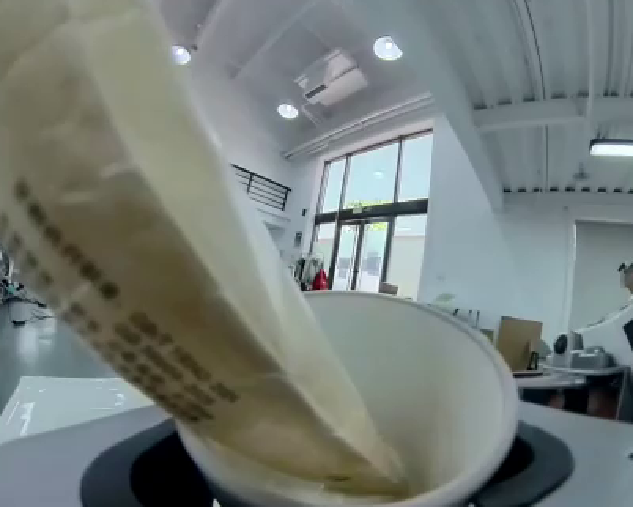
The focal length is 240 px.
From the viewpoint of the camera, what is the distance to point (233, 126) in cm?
628.6

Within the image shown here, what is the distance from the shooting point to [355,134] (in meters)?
5.87

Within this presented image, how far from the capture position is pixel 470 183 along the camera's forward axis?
3.63 m

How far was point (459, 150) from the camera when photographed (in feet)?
12.66

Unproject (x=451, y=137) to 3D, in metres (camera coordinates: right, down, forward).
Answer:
(2.547, -2.317, 4.012)

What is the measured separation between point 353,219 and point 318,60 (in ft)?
12.04

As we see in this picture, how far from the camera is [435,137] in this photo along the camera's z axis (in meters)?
4.26

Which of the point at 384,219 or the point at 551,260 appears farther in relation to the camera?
the point at 384,219

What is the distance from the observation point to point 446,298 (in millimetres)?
3416

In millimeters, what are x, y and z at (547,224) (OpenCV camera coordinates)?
(3383, -531, 2615)

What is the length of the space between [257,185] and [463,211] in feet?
17.85

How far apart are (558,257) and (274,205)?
6825 mm

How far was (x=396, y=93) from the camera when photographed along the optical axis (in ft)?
15.48

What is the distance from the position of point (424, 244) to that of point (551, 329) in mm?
2529

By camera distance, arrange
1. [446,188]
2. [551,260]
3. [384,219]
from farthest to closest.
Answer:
[384,219]
[446,188]
[551,260]

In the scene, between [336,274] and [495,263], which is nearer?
[495,263]

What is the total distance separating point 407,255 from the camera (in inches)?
185.51
